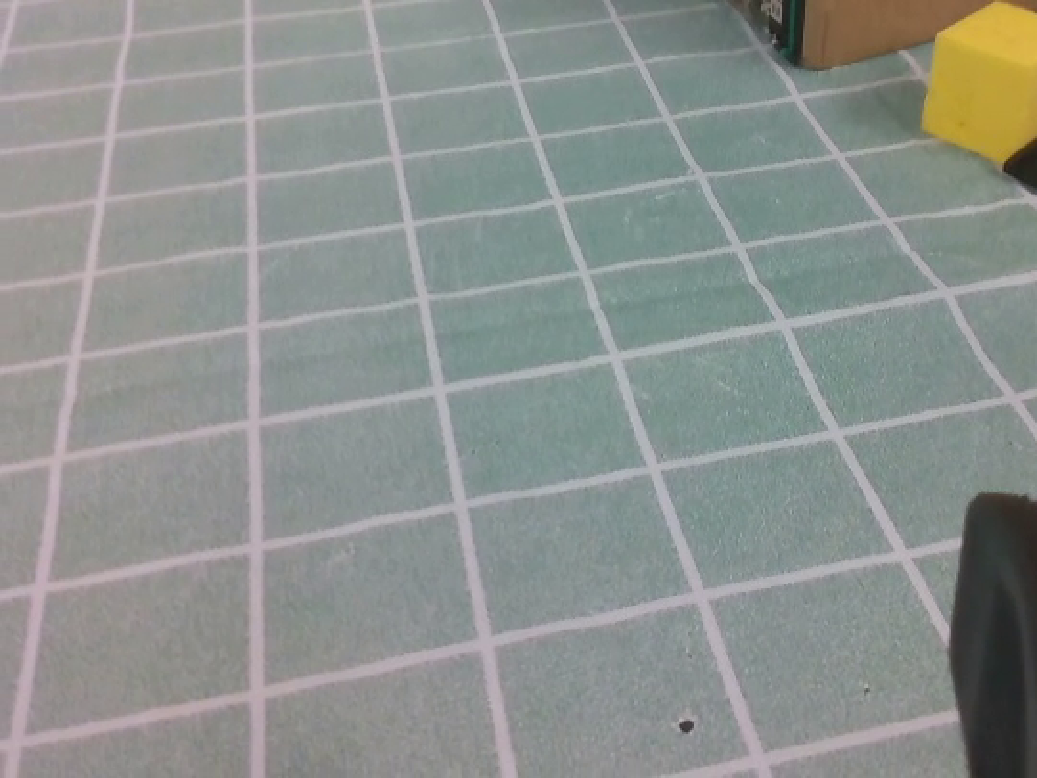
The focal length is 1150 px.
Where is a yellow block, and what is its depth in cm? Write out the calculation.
Location: (1003, 64)
Opposite edges: (968, 150), (1024, 9)
Size in the image = √((1024 - 968)² + (150 - 9)²) = 152 px
Physical size ≈ 5.0 cm
Depth = focal length · physical size / size in the image = 1150 · 5.0 / 152 = 37.8 cm
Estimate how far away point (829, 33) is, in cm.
44.2
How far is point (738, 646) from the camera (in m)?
0.254
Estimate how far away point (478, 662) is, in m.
0.256
